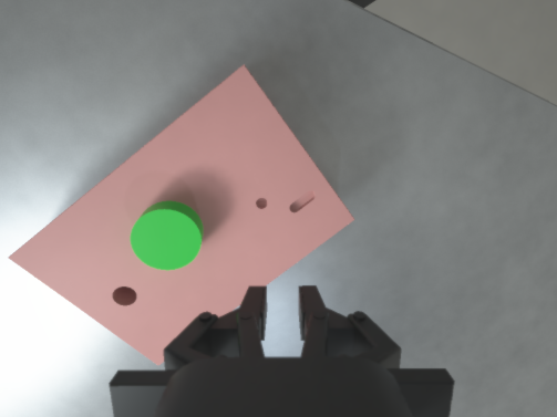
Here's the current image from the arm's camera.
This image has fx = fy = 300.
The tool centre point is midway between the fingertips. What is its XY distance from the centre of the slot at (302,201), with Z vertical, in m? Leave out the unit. 0.033
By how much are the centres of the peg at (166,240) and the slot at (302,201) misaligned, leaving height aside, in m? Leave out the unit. 0.095
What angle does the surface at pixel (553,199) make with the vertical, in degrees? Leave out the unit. 90
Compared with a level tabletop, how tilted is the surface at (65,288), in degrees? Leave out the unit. 0
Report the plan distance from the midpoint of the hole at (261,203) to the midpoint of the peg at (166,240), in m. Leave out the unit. 0.066
